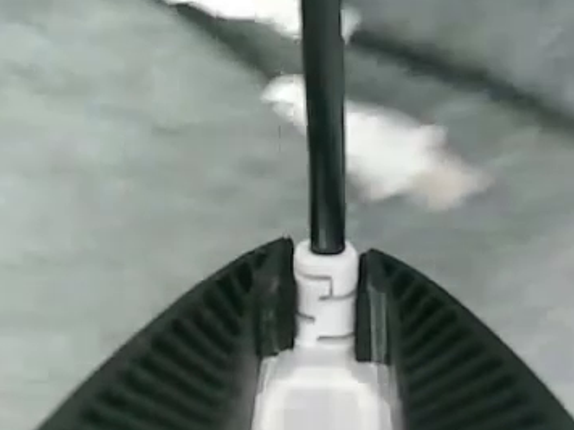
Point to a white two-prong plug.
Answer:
(321, 398)

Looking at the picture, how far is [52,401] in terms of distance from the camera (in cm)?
25.8

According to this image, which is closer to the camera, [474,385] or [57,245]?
[474,385]

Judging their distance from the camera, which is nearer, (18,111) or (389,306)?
(389,306)

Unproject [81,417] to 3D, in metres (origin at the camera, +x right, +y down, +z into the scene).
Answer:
(-0.023, 0.023, 0.090)

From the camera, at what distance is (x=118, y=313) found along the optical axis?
234 mm

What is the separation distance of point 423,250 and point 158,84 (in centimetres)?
8.6

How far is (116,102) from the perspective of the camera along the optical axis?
0.644ft

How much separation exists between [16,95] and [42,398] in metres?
0.108

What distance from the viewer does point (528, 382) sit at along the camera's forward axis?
0.097 m

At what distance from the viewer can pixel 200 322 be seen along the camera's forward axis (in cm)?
10.8

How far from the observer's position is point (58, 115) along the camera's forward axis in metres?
0.201

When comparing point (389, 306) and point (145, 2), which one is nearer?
point (389, 306)

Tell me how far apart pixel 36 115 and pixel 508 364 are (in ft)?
0.486

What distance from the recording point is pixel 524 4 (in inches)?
6.61

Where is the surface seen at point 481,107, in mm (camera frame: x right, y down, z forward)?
(50, -28, 183)

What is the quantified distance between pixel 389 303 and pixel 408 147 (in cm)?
8.1

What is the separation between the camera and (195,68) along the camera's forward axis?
0.618ft
